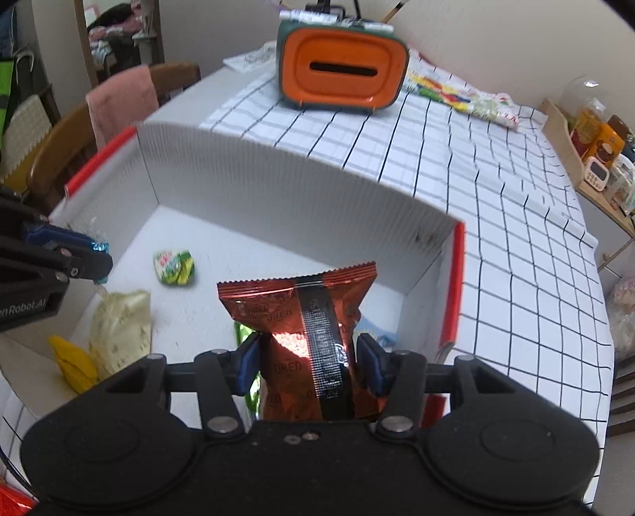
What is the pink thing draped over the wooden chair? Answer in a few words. A piece of cloth, perhaps a towel.
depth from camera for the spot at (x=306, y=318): 0.128 meters.
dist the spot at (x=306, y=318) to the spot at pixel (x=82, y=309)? 0.229 meters.
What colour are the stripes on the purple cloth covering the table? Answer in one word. Black, but the cloth is white.
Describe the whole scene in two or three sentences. Your black gripper is holding a shiny brown packet with a dark stripe over an open white cardboard box with red edges. A few other wrapped items lie in the box, which sits on a table partly covered by a white cloth with a black grid pattern. An orange and teal object stands at the back of the table, with wooden chairs to the left and a shelf of bottles and jars to the right.
